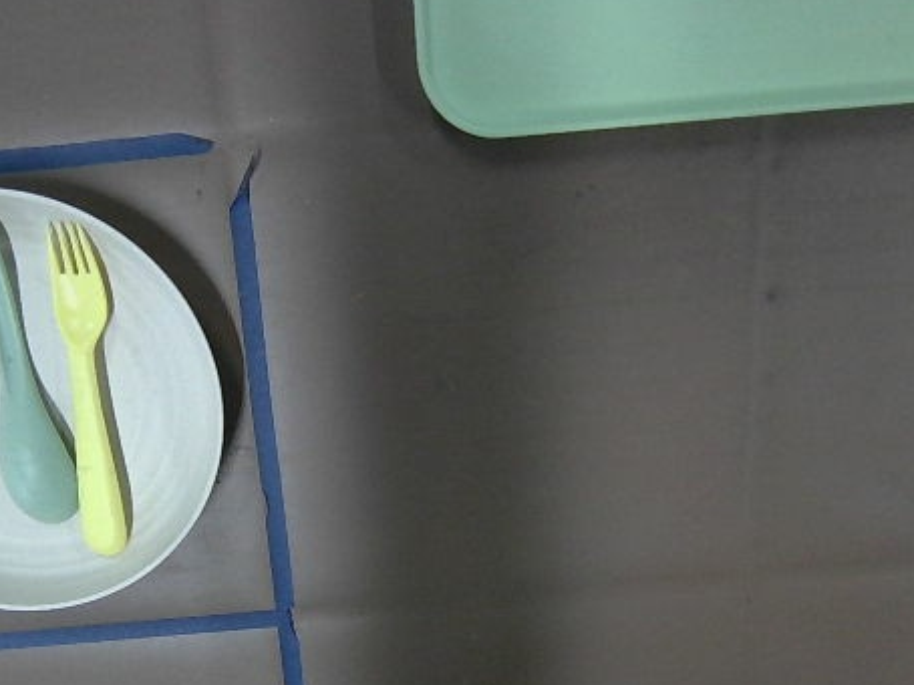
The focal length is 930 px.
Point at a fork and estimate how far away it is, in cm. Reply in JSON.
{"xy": [79, 293], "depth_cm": 42.6}
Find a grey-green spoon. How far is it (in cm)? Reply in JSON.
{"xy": [39, 474], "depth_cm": 46.0}
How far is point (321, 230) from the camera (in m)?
0.434
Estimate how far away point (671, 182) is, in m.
0.426
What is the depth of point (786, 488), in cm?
46.8
